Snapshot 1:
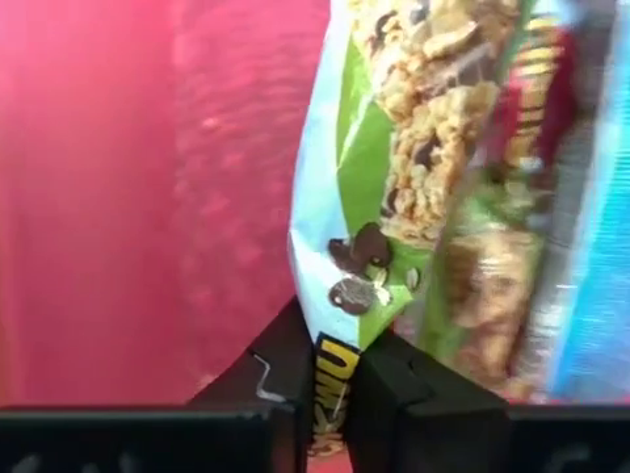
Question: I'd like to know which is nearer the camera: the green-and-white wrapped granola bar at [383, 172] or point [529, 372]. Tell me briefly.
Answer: Looks like the green-and-white wrapped granola bar at [383, 172].

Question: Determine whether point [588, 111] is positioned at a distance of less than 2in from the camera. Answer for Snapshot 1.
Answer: no

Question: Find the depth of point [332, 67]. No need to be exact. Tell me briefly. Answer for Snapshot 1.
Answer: About 3in.

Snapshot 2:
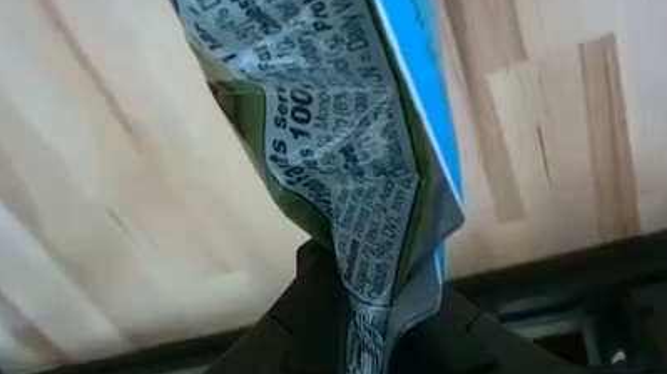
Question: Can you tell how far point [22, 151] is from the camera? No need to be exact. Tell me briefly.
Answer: 9in or so.

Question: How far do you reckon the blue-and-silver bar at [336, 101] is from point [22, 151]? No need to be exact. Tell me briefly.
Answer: Just about 8in.

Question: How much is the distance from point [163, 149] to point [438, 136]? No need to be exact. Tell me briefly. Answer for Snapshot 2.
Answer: About 7in.

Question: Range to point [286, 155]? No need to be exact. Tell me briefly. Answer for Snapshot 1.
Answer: About 5in.

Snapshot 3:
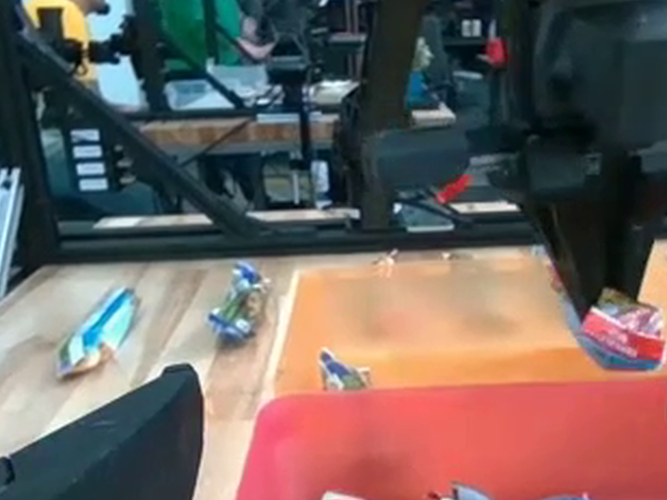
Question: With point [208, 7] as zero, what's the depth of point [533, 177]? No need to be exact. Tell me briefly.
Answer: Around -87in, I think.

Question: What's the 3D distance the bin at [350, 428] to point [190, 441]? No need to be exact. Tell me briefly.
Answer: Just about 9in.

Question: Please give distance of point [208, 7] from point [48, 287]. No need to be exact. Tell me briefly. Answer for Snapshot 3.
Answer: That's roughly 78in.

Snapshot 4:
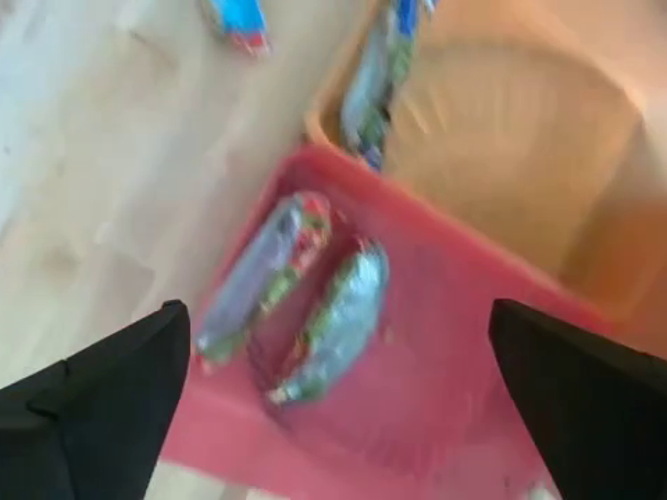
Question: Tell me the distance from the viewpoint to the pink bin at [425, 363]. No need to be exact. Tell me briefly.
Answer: I'd say 14in.

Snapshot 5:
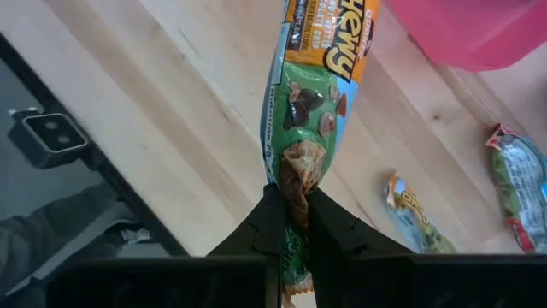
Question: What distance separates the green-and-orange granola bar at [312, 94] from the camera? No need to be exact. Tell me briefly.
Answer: I'd estimate 4in.

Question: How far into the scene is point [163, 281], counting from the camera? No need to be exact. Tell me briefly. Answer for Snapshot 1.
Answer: 6in or so.

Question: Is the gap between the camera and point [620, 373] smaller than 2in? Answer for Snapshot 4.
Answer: no

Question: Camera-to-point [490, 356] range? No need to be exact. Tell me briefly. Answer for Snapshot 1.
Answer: 5in.

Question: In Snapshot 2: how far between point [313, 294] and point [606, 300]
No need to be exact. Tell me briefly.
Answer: Around 8in, point to point.

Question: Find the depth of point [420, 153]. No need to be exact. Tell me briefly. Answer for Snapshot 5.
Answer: Estimated at 10in.

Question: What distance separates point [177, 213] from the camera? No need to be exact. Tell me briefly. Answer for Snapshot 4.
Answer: Approximately 11in.

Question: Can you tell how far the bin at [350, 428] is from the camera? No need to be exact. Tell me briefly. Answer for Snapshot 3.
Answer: 13in from the camera.

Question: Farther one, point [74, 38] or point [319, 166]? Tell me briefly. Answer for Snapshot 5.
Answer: It would be point [74, 38].

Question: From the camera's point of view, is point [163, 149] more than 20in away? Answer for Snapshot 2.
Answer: no

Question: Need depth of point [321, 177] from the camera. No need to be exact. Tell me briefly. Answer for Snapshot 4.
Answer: 12in.

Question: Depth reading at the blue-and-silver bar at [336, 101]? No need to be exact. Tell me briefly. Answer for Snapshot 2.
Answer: Estimated at 3in.

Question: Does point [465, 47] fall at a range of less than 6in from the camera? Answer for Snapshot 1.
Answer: yes

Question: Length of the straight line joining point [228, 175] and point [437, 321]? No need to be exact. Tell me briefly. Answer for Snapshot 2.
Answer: Looks like 7in.

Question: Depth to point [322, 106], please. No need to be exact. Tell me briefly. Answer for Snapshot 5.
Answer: Estimated at 4in.

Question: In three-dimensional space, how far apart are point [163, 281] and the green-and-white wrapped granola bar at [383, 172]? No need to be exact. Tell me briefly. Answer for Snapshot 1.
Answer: Close to 4in.

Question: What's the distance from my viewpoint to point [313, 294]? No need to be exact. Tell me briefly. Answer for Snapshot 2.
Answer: Maybe 3in.

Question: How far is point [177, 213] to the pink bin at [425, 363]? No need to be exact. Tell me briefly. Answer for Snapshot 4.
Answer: About 8in apart.

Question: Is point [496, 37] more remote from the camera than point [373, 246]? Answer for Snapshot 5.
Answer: yes

